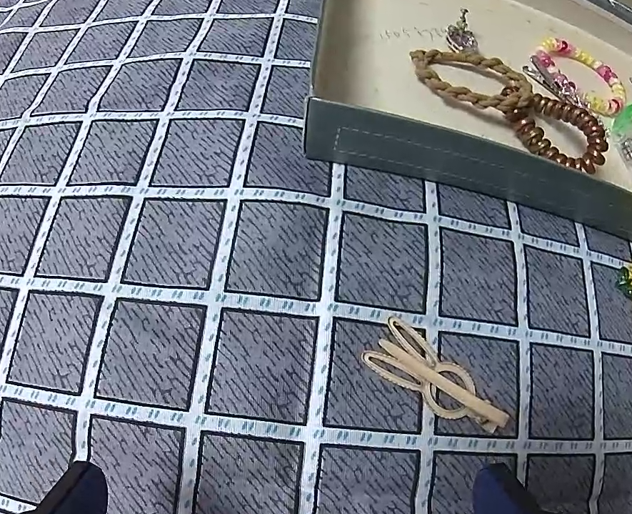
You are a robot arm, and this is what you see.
- So how far away from us is the grey checked cloth at (141, 278) in this picture?
- 6.0 inches
- Could you check if the grey tray at (498, 164) is closer to the camera than 10 inches? Answer yes or no.
- Yes
- What's the front-to-back distance from point (151, 497) to point (613, 391), relative to the camera?
- 1.3 inches
- Point (242, 221) or point (151, 362): which one is farther away from the camera?
- Point (242, 221)
- distance camera the beige hair clip at (435, 375)
- 5.7 inches
